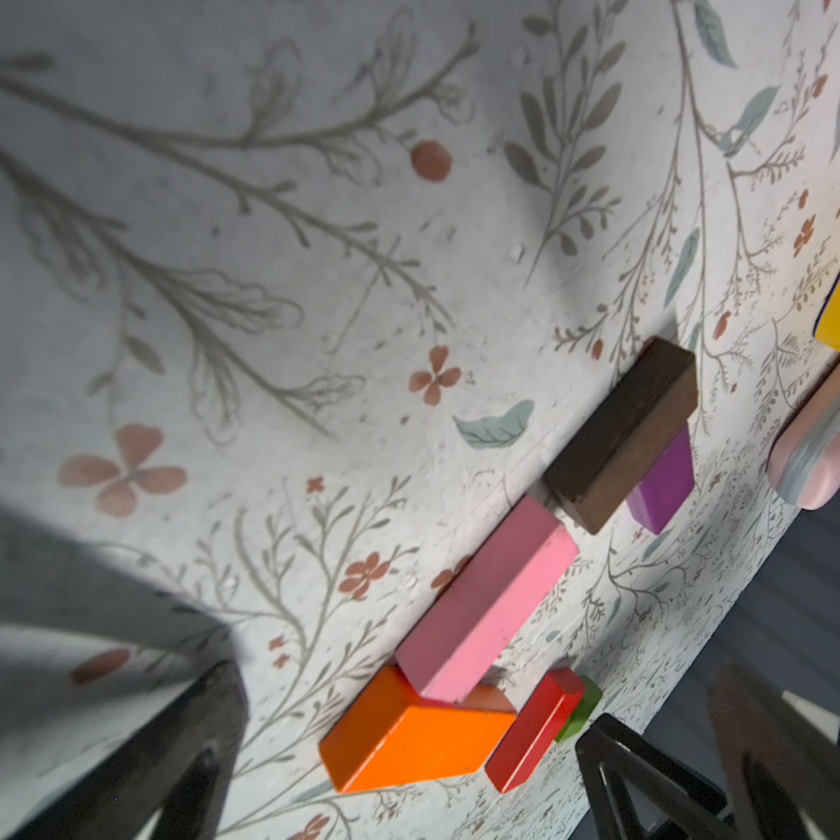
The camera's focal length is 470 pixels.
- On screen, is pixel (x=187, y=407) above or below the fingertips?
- In the shot, pixel (x=187, y=407) is above the fingertips.
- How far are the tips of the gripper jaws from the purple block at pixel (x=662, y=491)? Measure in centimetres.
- Close to 12.1 centimetres.
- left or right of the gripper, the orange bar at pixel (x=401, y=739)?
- The orange bar at pixel (x=401, y=739)? left.
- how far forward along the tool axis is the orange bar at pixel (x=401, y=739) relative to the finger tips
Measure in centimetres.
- Approx. 1.9 centimetres.
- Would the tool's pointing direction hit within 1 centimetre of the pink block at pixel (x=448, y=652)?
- no
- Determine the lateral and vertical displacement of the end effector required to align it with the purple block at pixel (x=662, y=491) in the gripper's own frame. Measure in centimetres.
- Shift 7.2 centimetres right and 2.1 centimetres down.
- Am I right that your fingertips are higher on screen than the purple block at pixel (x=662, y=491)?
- No.
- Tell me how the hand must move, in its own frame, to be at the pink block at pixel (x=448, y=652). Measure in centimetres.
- It's 1.0 centimetres left, 2.7 centimetres down and 2.9 centimetres forward in the gripper's frame.
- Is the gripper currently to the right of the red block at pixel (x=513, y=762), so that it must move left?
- no
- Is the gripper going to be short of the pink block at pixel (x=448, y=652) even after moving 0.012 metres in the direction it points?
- yes
